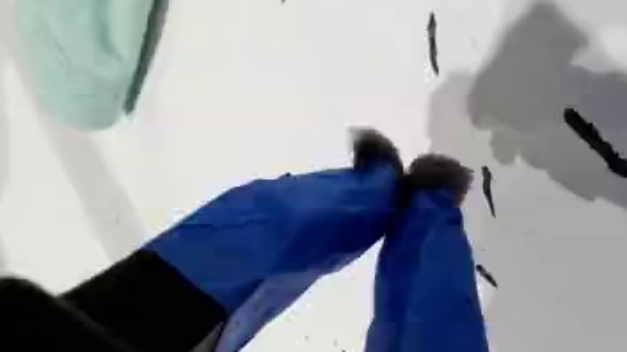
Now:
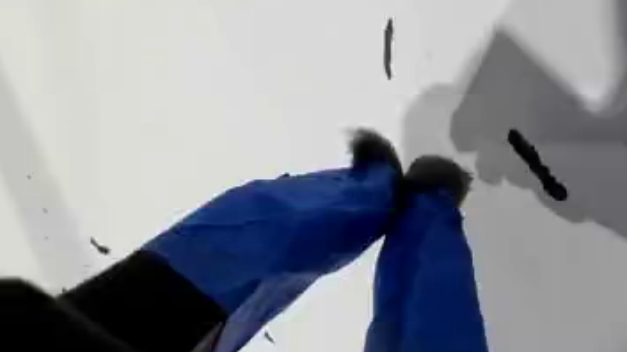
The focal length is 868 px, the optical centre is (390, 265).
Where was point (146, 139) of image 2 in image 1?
[216, 172]
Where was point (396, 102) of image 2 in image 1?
[446, 96]
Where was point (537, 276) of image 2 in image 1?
[608, 263]
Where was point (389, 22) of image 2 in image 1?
[432, 16]
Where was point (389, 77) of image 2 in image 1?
[436, 72]
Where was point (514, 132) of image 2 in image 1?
[569, 110]
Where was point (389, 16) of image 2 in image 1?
[431, 11]
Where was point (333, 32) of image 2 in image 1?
[378, 35]
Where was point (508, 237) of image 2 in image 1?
[574, 224]
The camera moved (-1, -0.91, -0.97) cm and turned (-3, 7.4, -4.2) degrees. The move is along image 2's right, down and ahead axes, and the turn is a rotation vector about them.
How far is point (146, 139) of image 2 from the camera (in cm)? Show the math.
In image 1: (216, 172)
Lens distortion: small
Corrected for the turn = (216, 172) rotated by (3, -7.4, 4.2) degrees = (103, 104)
Parallax in x = 103 - 146 = -43 px
Pixels from centre = 103 - 390 = -287 px
Depth = (focal length × move right - pixels from centre × move ahead) / parallax = (868 × (-1) - (-287) × (-0.97)) / (-43) = (-868 - 278.39) / (-43) = -1146.39 / (-43) = 26.7 cm
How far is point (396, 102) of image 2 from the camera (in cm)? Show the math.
In image 1: (446, 96)
Lens distortion: small
Corrected for the turn = (446, 96) rotated by (3, -7.4, 4.2) degrees = (348, 49)
Parallax in y = 49 - 102 = -53 px
Pixels from centre = 49 - 265 = -216 px
Depth = (focal length × move down - pixels from centre × move ahead) / parallax = (868 × (-0.91) - (-216) × (-0.97)) / (-53) = (-789.88 - 209.52) / (-53) = -999.4 / (-53) = 18.9 cm
